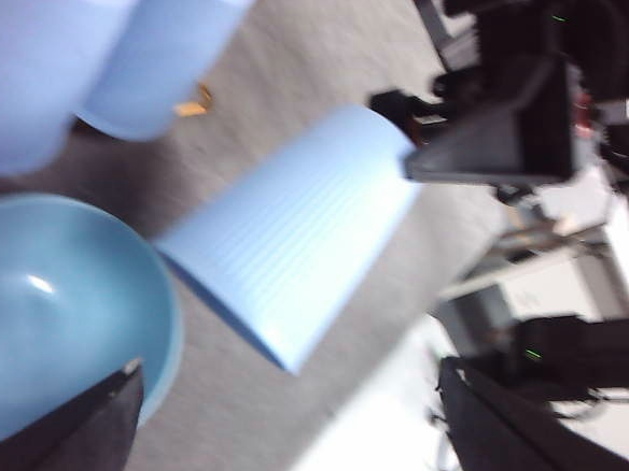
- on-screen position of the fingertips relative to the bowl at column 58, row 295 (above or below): Below.
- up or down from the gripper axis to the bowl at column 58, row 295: Down.
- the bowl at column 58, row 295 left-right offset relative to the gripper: Left: 12.7 centimeters.
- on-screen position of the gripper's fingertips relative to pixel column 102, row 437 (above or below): Above.
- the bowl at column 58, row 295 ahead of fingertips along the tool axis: 13.7 centimeters.
